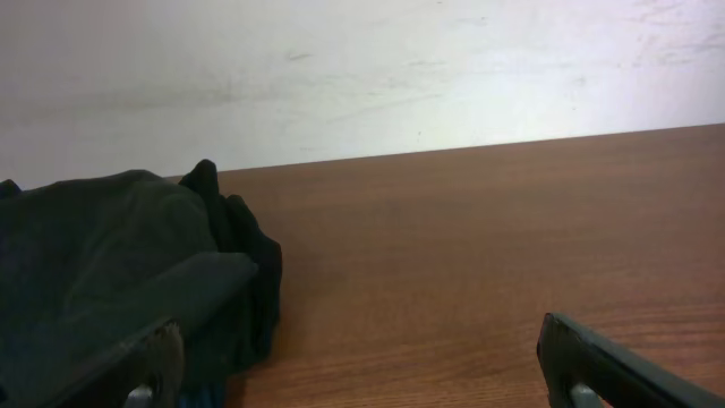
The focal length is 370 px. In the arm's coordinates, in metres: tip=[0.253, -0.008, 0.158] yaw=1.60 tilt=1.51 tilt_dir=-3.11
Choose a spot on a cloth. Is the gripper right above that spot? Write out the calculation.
Cloth: at (131, 249)
Going straight down, the gripper lands: below the picture
Error right in the picture ≈ -0.188 m
Error up in the picture ≈ 0.166 m
Picture right, in the arm's axes = (cos(yaw), sin(yaw)) = (cos(1.60), sin(1.60)) = (-0.029, 1.000)
Picture up, in the arm's axes = (-sin(yaw), cos(yaw)) = (-1.000, -0.029)
Move = error right · picture right + error up · picture up = -0.188 · (-0.029, 1.000) + 0.166 · (-1.000, -0.029) = (-0.161, -0.193) m
New position = tip + move = (0.253, -0.008) + (-0.161, -0.193) = (0.092, -0.201) m
Length of the move = √((-0.161)² + (-0.193)²) = 0.251 m
Lined up (within 0.02 m)? 0.251 ≥ 0.02, so no
